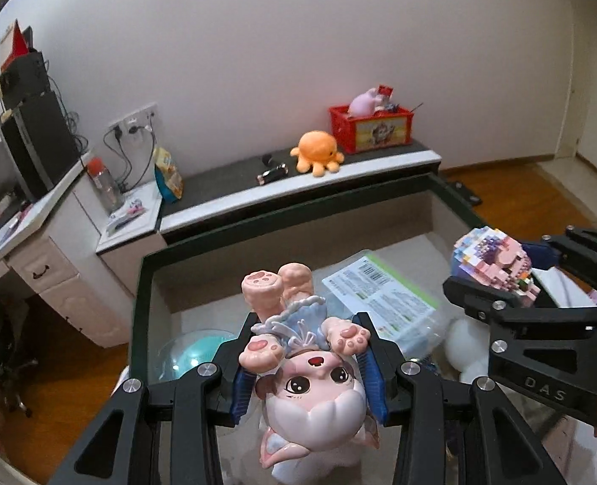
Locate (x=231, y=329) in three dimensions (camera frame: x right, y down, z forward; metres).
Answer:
(-0.055, 0.070, 0.199)

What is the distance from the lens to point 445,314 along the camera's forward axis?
0.156 meters

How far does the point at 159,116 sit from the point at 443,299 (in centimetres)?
115.2

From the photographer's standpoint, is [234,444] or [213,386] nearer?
[213,386]

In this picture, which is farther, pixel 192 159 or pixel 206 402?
pixel 192 159

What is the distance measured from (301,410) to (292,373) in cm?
1.4

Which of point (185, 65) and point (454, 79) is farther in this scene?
point (454, 79)

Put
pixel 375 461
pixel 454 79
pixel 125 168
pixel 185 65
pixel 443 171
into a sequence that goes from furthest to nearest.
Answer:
1. pixel 443 171
2. pixel 454 79
3. pixel 125 168
4. pixel 185 65
5. pixel 375 461

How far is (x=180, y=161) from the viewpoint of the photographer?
41.56 inches

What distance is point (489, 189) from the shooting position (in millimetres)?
1423

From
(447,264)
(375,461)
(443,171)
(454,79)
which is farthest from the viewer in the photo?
(443,171)

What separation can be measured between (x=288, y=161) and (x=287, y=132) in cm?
18.9

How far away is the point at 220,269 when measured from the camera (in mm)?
216

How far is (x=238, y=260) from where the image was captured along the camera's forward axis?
0.713 feet

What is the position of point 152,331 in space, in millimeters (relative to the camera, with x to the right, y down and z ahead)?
(-112, 67, 170)

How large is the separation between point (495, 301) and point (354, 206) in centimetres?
14.5

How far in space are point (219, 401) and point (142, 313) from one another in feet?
0.457

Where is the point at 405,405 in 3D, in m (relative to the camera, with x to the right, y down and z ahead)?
(0.031, 0.047, 0.060)

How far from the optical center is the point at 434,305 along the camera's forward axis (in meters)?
0.155

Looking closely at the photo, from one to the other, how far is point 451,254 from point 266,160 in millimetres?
941

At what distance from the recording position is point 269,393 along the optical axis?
0.262 ft

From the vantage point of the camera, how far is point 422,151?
1009 mm

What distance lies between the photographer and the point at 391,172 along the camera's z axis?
0.950 m
